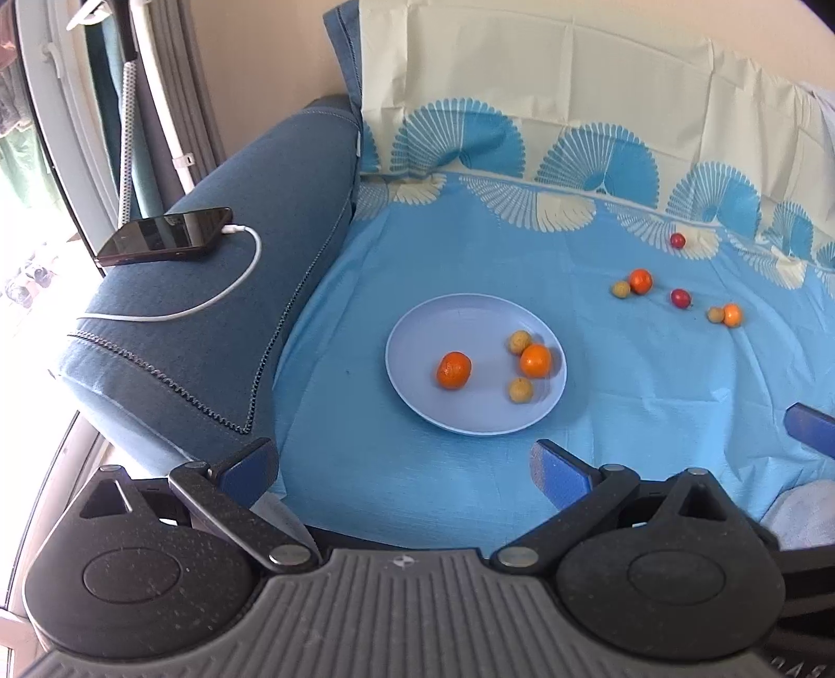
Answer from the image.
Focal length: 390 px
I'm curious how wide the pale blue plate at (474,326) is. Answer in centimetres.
20

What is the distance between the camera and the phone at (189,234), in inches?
13

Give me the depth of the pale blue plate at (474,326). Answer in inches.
18

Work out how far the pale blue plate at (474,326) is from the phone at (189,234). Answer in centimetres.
33

